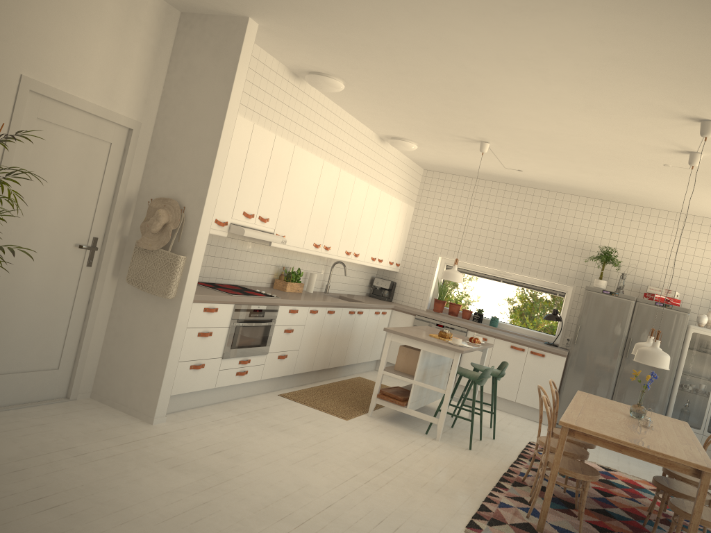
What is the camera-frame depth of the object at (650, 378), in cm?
475.6
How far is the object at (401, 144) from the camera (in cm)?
722.6
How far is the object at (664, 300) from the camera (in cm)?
728.6
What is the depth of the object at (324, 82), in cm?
532.9
